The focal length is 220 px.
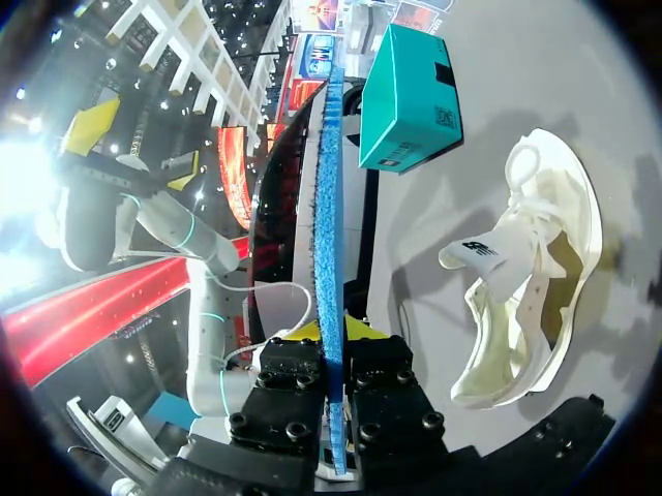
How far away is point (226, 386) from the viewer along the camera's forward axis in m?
0.369

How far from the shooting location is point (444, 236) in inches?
16.35

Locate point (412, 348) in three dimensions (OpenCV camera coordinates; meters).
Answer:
(0.198, 0.288, 0.492)

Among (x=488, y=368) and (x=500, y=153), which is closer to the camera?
(x=488, y=368)

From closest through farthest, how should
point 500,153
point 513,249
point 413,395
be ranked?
point 413,395 < point 513,249 < point 500,153

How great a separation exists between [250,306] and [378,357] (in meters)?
2.980

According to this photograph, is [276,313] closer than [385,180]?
No

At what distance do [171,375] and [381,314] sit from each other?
689.8 centimetres

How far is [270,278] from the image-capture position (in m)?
2.715

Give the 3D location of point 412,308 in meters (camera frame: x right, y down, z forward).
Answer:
(0.202, 0.187, 0.534)

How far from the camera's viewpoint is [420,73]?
31.7cm

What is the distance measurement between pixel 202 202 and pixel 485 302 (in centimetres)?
643.9

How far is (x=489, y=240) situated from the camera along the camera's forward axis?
0.123m

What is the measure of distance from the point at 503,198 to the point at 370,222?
8.113ft

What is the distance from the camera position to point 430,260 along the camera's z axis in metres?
0.464

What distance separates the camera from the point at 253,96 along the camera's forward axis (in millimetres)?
5649

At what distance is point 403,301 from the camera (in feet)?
1.954

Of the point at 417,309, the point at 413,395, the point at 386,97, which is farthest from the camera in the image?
the point at 386,97

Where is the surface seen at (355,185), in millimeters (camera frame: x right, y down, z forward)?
(238, -639, 2627)

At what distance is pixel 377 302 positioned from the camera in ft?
2.811

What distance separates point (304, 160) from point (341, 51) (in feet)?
15.211

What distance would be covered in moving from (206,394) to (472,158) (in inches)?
28.84

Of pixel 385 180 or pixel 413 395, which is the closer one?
pixel 413 395
